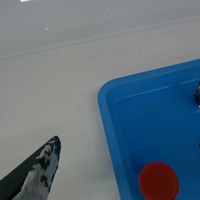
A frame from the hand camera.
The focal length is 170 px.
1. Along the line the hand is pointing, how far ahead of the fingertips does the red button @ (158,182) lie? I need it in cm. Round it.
3
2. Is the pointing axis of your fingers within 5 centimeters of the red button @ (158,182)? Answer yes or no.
no
